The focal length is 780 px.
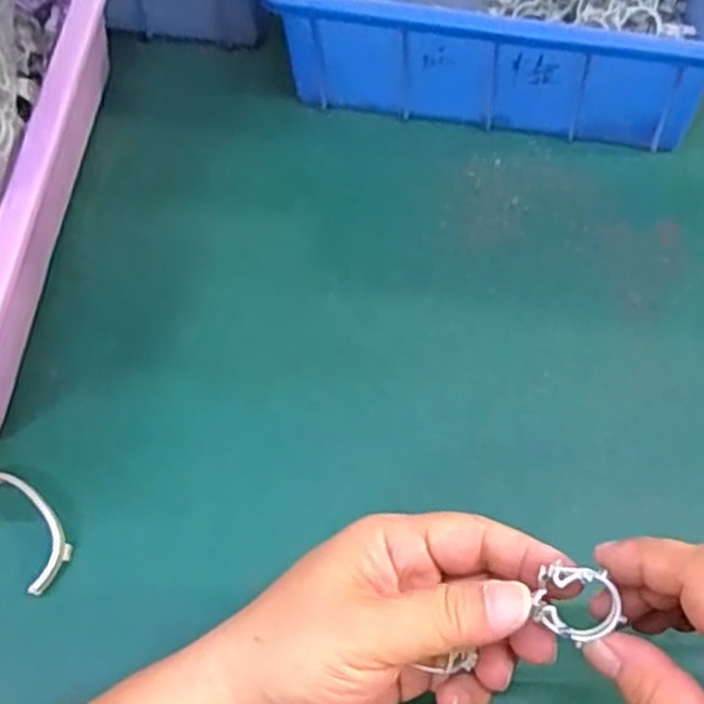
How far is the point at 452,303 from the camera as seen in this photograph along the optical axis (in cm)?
40.3

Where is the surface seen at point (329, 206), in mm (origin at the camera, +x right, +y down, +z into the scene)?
(-9, -75, 438)

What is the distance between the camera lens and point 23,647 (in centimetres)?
32.8

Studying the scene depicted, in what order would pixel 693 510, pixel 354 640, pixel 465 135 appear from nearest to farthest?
pixel 354 640 < pixel 693 510 < pixel 465 135

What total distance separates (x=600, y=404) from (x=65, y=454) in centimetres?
25.0

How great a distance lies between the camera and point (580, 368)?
1.233ft

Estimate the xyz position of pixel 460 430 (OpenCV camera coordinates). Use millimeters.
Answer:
(53, 38, 365)

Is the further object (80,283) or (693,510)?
(80,283)

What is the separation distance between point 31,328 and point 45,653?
0.16 meters

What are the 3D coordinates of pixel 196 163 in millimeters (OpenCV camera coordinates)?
(-80, -99, 460)

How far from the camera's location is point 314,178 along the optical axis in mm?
450

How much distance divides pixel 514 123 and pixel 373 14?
0.310ft

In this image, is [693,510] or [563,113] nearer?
[693,510]

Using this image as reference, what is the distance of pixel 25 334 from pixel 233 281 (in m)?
0.10

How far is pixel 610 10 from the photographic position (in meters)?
0.45

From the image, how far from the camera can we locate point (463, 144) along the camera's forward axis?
456mm

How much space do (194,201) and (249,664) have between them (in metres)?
0.27

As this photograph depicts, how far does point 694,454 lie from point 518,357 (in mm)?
97

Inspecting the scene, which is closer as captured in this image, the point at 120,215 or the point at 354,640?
the point at 354,640

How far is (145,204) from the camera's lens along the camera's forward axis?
44.7 cm

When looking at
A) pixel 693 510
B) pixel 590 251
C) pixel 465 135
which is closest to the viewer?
pixel 693 510

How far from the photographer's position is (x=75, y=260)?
42.7 centimetres

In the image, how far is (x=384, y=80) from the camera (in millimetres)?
445
